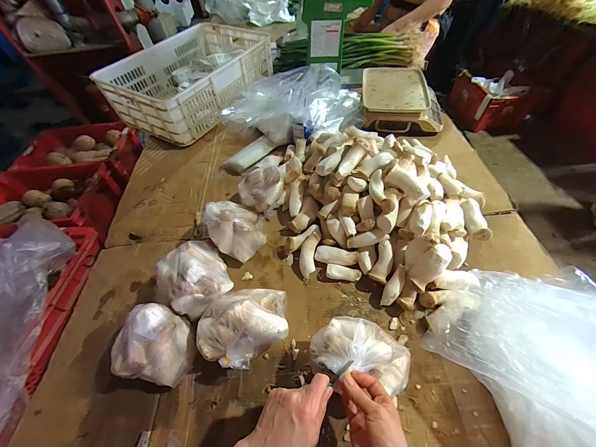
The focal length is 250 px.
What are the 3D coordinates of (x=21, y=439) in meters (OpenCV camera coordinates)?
(-0.479, 0.375, 0.435)

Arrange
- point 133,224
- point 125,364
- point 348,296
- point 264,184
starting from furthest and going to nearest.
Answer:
1. point 133,224
2. point 264,184
3. point 348,296
4. point 125,364

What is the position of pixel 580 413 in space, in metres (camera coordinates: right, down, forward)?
(0.345, 0.233, 0.308)

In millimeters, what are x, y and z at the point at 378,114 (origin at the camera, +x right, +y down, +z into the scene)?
(268, -362, 833)

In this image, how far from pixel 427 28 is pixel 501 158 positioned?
1.098 metres

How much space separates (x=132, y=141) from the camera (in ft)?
5.428

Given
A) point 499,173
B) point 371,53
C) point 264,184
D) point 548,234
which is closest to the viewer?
point 264,184

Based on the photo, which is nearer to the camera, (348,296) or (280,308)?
(280,308)

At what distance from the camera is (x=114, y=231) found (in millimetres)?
687

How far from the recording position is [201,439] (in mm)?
421

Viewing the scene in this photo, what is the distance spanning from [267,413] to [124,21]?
7.446 ft

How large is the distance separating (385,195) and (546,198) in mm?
1673

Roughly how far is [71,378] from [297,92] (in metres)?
0.892

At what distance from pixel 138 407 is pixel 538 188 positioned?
2.214 metres

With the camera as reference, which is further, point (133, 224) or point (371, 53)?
point (371, 53)

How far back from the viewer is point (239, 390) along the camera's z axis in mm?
463

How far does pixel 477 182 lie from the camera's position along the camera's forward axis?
2.376ft

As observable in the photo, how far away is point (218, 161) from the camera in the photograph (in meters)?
0.856

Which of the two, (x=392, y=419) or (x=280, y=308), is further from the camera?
(x=280, y=308)

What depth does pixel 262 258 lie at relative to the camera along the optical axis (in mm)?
623

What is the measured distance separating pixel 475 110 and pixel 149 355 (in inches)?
103.61

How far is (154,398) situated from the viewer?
458 millimetres

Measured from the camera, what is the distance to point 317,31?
0.930 meters
